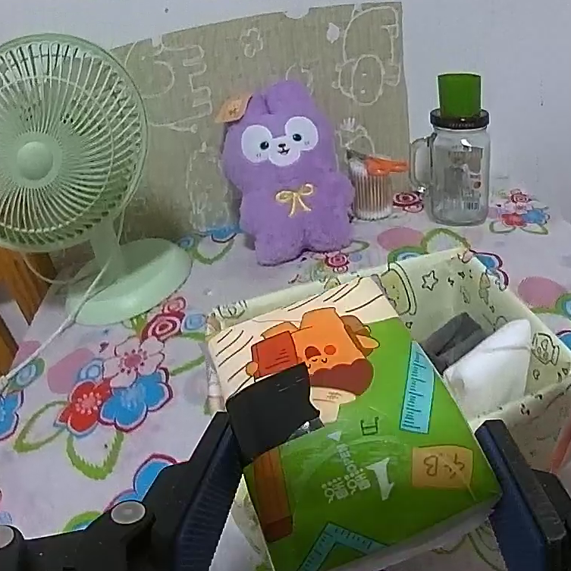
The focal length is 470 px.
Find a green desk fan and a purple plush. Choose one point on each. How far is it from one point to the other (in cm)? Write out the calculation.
Green desk fan: at (45, 127), depth ≈ 31.3 cm
Purple plush: at (280, 157), depth ≈ 50.9 cm
Offset across the image ≈ 18.1 cm
Depth offset = 50.9 − 31.3 = 19.6 cm
Distance = √(offset across the image² + depth offset²) = √(18.1² + 19.6²) = 26.7 cm
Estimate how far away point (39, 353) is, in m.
0.440
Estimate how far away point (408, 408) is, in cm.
10.6
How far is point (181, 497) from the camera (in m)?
0.080
